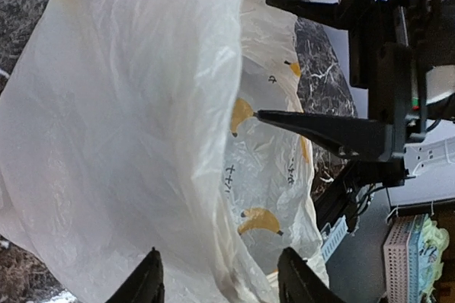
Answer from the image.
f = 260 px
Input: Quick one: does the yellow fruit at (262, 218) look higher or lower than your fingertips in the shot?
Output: Higher
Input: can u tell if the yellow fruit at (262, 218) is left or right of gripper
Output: Right
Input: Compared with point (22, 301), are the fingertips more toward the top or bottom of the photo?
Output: Top
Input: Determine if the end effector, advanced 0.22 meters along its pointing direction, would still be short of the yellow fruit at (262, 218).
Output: No
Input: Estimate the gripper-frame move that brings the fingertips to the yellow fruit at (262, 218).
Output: Right 0.048 meters, down 0.117 meters and forward 0.143 meters
